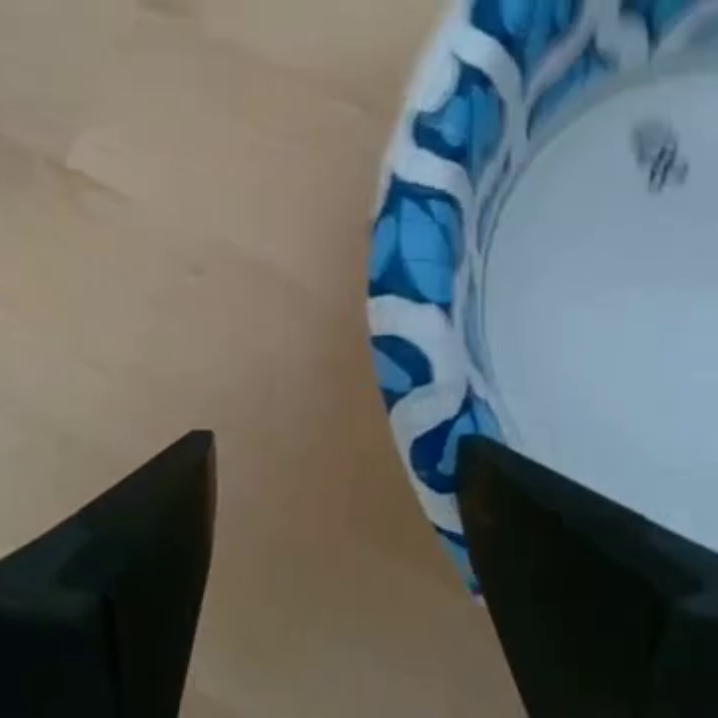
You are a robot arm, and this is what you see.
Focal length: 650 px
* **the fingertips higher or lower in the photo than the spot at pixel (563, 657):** Higher.
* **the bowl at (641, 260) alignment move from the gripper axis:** 71 mm right, 26 mm up.
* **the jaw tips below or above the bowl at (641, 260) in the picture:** Below.
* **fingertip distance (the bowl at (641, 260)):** 89 mm.
